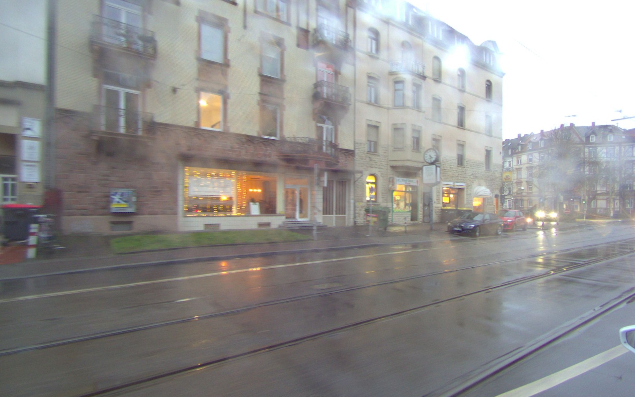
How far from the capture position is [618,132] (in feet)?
246

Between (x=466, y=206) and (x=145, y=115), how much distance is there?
2502 centimetres

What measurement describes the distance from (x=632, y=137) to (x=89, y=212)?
98589 millimetres

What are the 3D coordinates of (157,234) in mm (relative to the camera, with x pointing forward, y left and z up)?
(13090, 6517, -1308)

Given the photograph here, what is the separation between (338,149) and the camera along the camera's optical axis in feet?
72.1

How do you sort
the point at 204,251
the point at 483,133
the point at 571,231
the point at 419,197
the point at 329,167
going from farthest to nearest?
the point at 571,231
the point at 483,133
the point at 419,197
the point at 329,167
the point at 204,251

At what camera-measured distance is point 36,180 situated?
12837 millimetres

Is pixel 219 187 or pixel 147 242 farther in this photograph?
pixel 219 187

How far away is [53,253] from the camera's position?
368 inches

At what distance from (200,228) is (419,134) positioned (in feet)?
57.5

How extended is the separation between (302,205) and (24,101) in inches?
573

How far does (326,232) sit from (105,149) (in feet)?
35.6

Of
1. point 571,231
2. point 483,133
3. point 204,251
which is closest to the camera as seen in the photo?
point 204,251

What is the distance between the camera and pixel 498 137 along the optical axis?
35.0m

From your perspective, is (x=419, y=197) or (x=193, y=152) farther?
(x=419, y=197)

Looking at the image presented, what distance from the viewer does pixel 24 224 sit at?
1074 cm

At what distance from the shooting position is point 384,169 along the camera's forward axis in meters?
24.6

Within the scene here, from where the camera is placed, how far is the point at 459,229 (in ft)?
64.8

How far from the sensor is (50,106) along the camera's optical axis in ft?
43.5

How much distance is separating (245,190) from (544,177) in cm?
4466

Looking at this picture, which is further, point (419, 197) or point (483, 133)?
point (483, 133)

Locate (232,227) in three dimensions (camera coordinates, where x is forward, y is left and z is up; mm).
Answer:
(17595, 4759, -1395)

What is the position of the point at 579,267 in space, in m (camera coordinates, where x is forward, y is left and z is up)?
(8.19, -6.54, -1.60)
